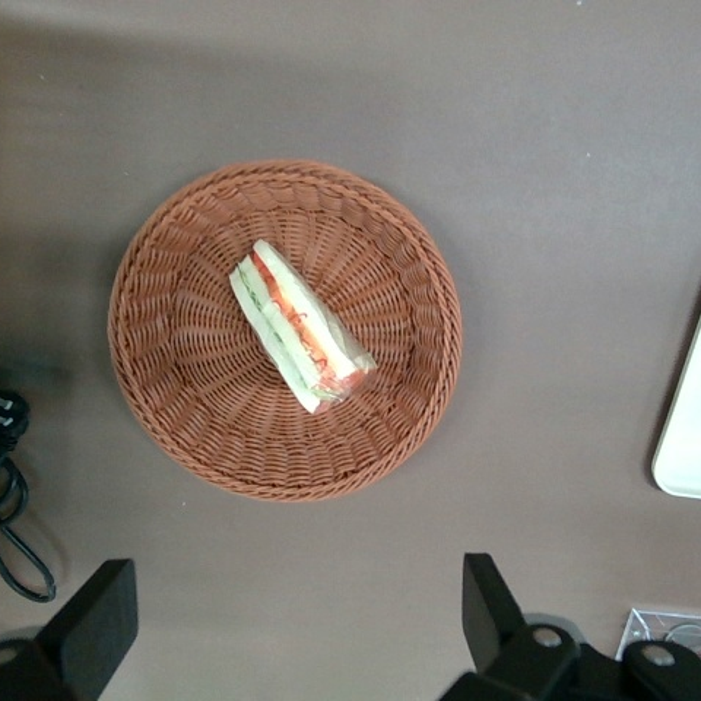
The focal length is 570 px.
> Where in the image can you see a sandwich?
(300, 327)
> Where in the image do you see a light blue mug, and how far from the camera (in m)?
I can't find the light blue mug in this picture.
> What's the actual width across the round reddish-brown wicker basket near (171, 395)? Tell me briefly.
0.292 metres
